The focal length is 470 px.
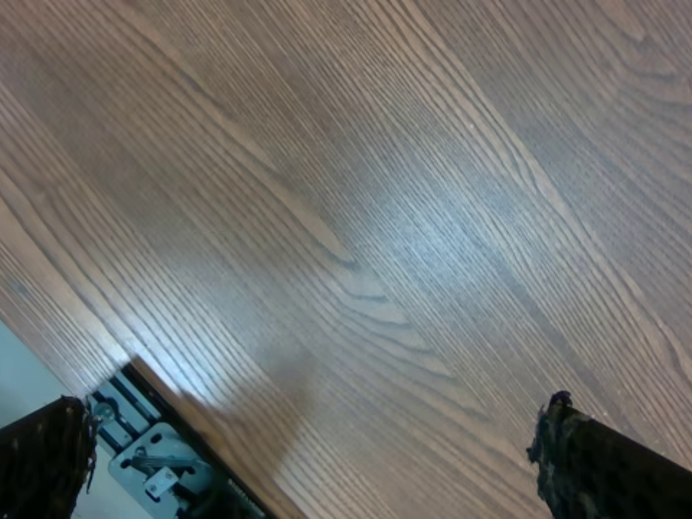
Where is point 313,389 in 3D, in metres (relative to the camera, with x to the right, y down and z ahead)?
(-0.029, 0.113, 0.404)

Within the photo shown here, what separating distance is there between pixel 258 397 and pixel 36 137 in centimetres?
28.3

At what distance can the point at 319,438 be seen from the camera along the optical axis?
412 millimetres

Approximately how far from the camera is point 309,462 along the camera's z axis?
41.5 centimetres

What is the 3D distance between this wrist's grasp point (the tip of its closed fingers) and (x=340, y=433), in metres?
0.338

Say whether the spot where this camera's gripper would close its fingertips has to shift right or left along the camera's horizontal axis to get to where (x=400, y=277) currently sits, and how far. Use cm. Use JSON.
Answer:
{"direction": "right", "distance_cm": 5.0}

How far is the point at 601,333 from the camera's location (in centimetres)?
40.5

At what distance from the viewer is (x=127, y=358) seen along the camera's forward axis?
0.394m

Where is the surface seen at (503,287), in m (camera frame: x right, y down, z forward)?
(0.130, 0.023, 0.396)

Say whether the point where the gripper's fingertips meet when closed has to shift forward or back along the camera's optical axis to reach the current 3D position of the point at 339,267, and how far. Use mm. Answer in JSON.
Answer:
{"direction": "forward", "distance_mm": 294}

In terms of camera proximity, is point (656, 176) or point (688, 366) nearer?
point (656, 176)

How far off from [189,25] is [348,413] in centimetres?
34.3

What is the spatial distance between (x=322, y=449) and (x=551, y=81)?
1.178 ft

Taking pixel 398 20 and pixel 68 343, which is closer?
pixel 398 20

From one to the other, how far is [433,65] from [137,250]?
280mm

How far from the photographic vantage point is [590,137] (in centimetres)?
38.0

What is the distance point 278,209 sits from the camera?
0.380 metres

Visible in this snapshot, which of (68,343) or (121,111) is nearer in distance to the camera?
(121,111)

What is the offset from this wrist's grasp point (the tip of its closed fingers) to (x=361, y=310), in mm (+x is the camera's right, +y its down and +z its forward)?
(18, 9, 300)

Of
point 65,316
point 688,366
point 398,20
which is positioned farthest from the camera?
point 688,366

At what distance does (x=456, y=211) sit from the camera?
0.385 metres

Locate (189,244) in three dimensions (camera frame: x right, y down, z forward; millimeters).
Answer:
(-130, -12, 381)

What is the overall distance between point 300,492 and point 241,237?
0.236 metres

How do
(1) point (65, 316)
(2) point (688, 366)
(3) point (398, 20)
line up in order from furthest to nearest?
(2) point (688, 366) > (1) point (65, 316) > (3) point (398, 20)

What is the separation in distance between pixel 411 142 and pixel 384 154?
2.4cm

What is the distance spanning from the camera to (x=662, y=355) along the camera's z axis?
41.0 centimetres

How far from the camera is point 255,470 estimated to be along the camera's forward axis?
0.415 meters
